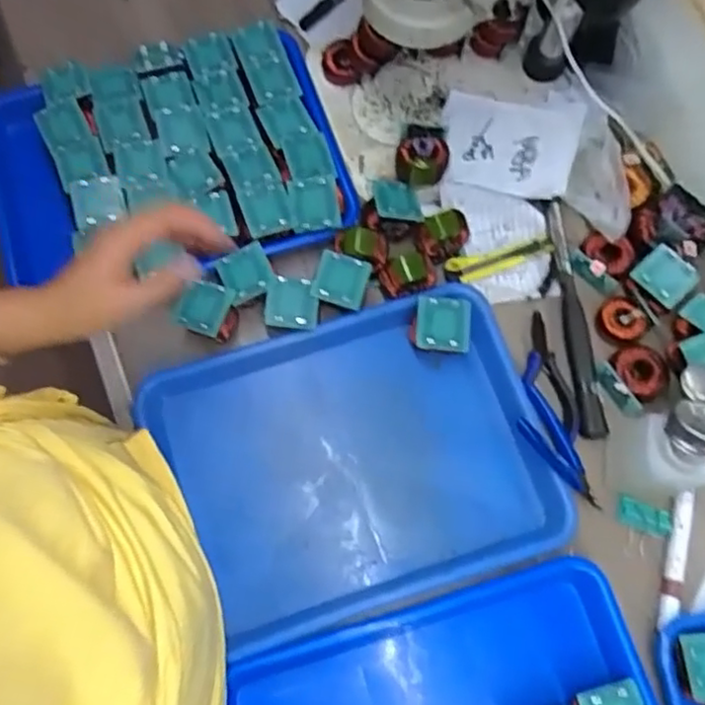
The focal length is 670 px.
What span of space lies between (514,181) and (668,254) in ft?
0.510

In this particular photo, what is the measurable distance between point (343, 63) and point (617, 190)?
290mm

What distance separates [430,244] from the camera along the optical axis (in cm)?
62.6

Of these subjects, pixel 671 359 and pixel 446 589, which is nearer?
pixel 446 589

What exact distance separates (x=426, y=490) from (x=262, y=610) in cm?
17.4

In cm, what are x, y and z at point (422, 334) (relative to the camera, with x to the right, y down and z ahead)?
(6.1, -1.6, 58.9)

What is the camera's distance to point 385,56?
636mm

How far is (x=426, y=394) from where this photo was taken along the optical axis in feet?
2.025

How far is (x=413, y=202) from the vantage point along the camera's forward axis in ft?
2.069

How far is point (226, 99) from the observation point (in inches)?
25.57

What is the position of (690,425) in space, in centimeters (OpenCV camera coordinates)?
(25.5, 5.5, 51.3)

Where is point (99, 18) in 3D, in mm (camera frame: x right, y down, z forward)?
(-290, -382, 766)

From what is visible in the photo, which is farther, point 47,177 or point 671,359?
point 47,177

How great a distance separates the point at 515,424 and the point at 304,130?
0.341 meters

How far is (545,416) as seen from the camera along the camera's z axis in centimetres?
60.3

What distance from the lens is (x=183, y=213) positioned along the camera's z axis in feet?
1.473

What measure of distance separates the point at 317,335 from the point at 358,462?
0.395ft

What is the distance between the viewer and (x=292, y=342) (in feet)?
1.958

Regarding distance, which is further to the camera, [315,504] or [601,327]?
[601,327]

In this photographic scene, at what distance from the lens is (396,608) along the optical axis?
549 mm

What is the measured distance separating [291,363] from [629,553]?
1.107 feet

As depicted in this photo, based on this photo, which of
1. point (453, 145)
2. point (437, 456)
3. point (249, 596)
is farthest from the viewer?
point (453, 145)

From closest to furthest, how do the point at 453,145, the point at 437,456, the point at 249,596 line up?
the point at 249,596 → the point at 437,456 → the point at 453,145
